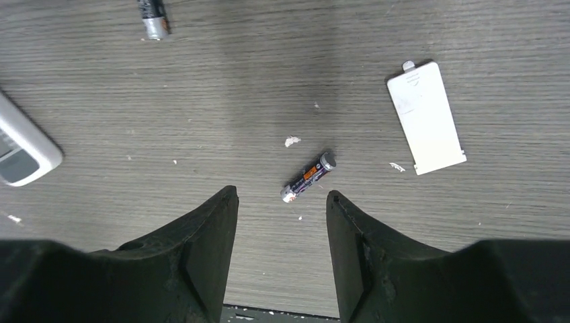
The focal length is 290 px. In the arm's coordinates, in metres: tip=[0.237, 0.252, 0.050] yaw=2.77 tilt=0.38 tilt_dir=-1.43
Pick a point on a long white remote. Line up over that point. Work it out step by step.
Long white remote: pixel (30, 155)
Where the gripper would land: (293, 158)
Offset right in the image: about -0.175 m
Offset up in the image: about -0.005 m
Image right, in the arm's axes = (cos(yaw), sin(yaw)) = (cos(2.77), sin(2.77)) = (-0.932, 0.363)
Image up, in the arm's axes = (-sin(yaw), cos(yaw)) = (-0.363, -0.932)
Move = offset right * image right + offset up * image up = -0.175 * (-0.932, 0.363) + (-0.005) * (-0.363, -0.932) = (0.165, -0.059) m
Target = tip + move = (0.237, 0.252) + (0.165, -0.059) = (0.402, 0.193) m
Length of the move = sqrt(0.165^2 + (-0.059)^2) = 0.175 m
Lined up before the move (within 0.02 m)? 0.175 >= 0.02, so no
